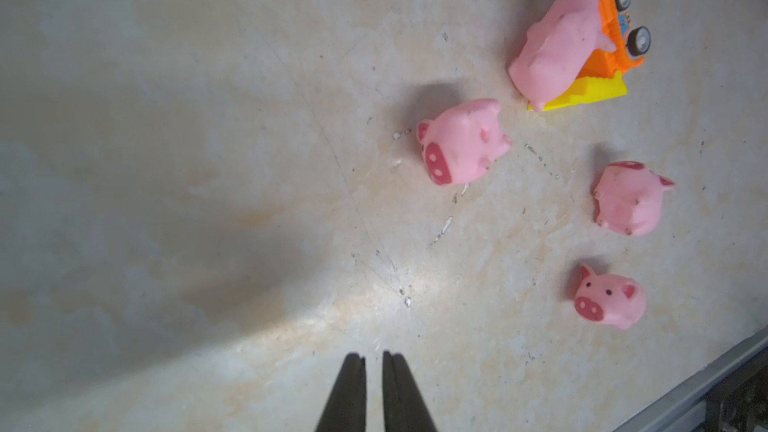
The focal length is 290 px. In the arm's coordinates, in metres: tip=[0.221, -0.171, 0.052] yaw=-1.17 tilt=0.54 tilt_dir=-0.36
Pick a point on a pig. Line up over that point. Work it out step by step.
Pig: pixel (464, 140)
Going straight down, the gripper lands at: (329, 303)
Offset right in the picture ≈ 0.048 m
Offset up in the picture ≈ 0.068 m
Picture right, in the arm's axes = (cos(yaw), sin(yaw)) = (cos(-1.17), sin(-1.17)) = (0.390, -0.921)
Picture up, in the arm's axes = (-sin(yaw), cos(yaw)) = (0.921, 0.390)
Move = offset right * picture right + offset up * picture up = 0.048 * (0.390, -0.921) + 0.068 * (0.921, 0.390) = (0.081, -0.018) m
Target = tip + move = (0.221, -0.171) + (0.081, -0.018) = (0.302, -0.189) m
Distance to move = sqrt(0.081^2 + (-0.018)^2) = 0.083 m
Lined up before moving (within 0.02 m)? 0.083 >= 0.02, so no
